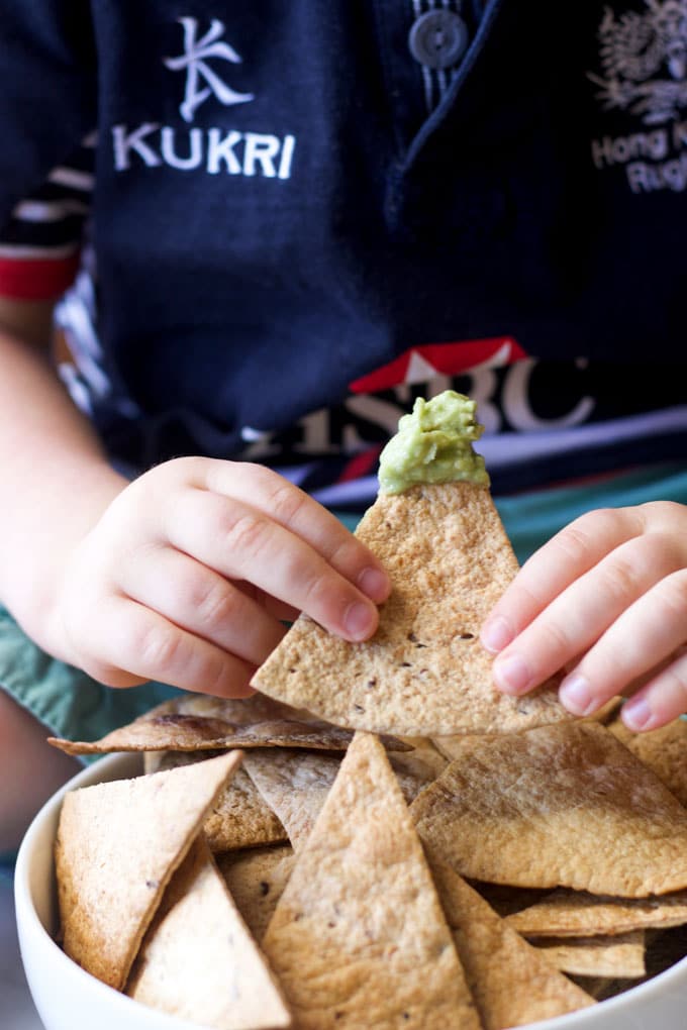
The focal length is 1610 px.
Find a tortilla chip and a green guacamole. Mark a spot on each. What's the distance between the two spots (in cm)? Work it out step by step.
Tortilla chip: at (214, 728), depth ≈ 40.4 cm
Green guacamole: at (433, 445), depth ≈ 38.3 cm
Difference in the image plane ≈ 8.9 cm
Depth difference = 40.4 − 38.3 = 2.1 cm
Straight-line distance = √(difference in the image plane² + depth difference²) = √(8.9² + 2.1²) = 9.1 cm
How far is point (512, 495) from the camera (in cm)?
57.2
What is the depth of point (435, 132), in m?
0.480
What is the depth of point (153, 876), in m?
0.350
